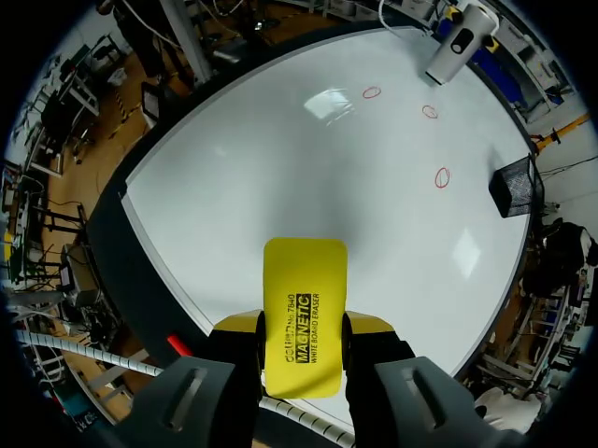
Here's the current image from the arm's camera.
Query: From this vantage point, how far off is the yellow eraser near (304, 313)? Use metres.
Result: 0.094 metres.
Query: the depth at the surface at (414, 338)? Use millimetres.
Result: 194 millimetres.
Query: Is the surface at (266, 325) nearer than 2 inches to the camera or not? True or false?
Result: False.
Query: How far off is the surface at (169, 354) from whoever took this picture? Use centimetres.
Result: 18.2 centimetres.
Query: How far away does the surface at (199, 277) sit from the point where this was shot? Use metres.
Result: 0.193 metres.
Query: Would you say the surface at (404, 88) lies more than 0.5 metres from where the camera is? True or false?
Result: False.
